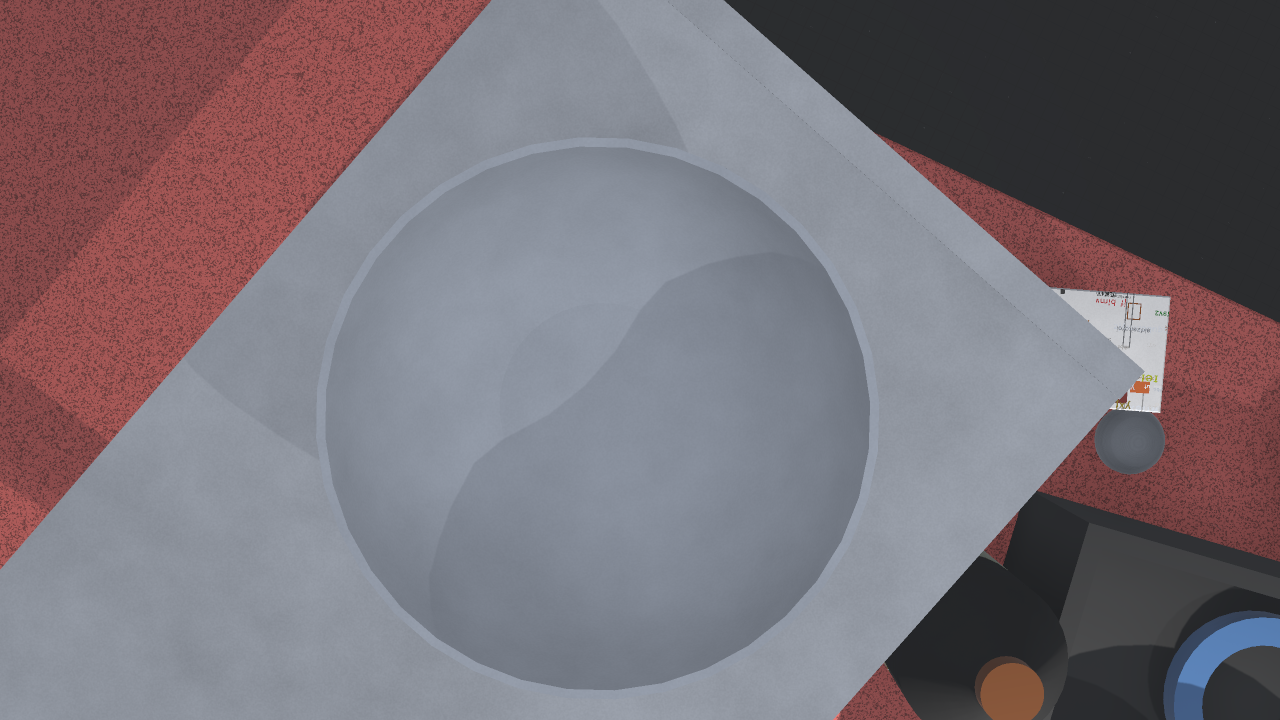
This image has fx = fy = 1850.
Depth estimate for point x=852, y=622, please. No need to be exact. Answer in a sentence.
It's 27 inches away.

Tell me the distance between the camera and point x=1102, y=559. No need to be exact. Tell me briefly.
Maybe 46 inches.

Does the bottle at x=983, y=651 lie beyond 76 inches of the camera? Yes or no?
No.

